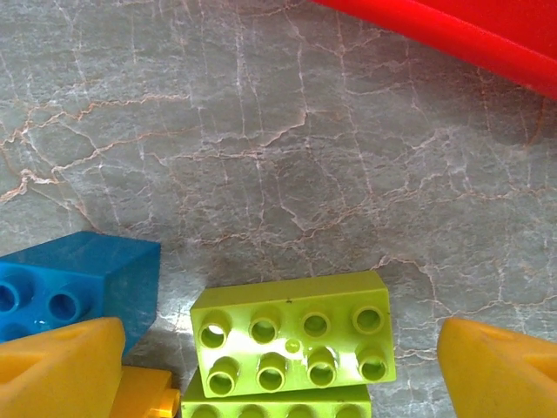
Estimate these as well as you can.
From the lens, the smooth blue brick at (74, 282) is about 9.2 centimetres away.
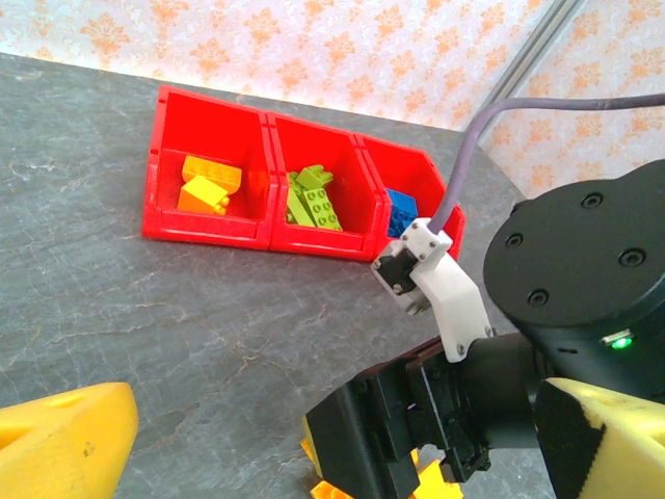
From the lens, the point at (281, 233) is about 41.6 centimetres away.
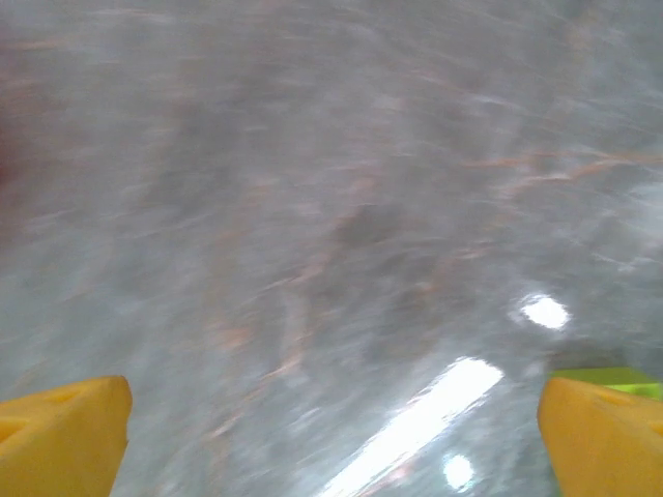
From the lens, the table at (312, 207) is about 17.1 centimetres away.
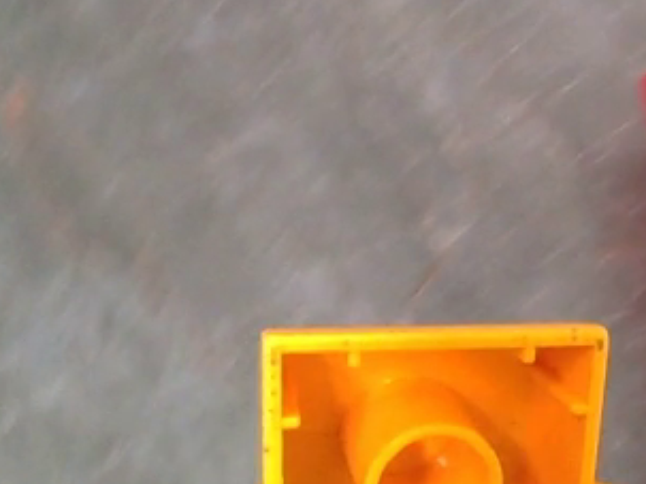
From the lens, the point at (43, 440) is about 21.4 centimetres away.
